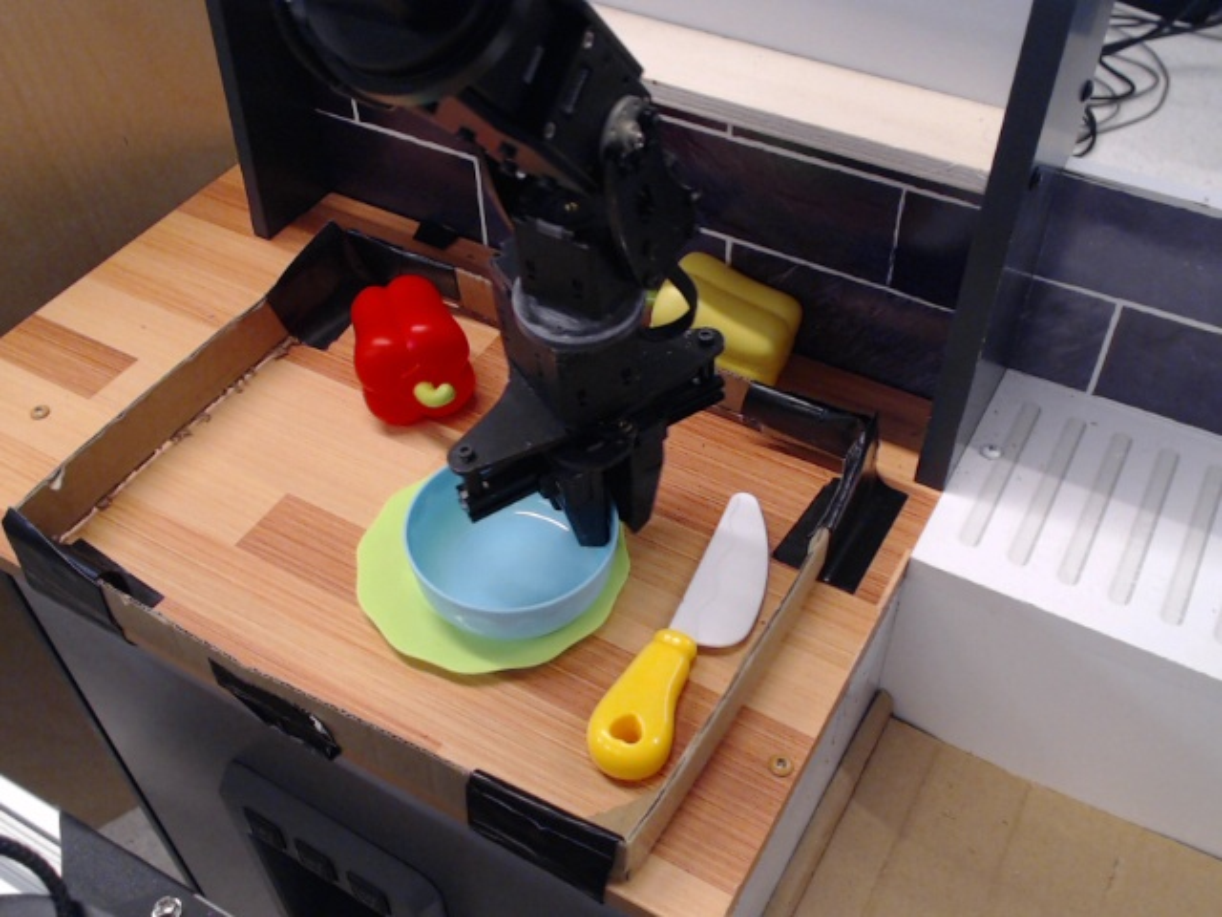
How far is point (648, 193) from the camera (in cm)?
31.3
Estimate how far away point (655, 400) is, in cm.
40.1
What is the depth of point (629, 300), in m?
0.342
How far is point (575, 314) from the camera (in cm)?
33.6
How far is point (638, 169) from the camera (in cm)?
29.8
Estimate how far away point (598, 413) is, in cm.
37.2
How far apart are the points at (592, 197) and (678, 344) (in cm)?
8.5
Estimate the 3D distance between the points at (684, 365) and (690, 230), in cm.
5.6
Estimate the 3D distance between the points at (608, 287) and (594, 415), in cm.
5.5
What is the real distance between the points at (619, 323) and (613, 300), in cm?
0.7
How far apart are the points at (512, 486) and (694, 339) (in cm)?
7.9
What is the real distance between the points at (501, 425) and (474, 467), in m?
0.018
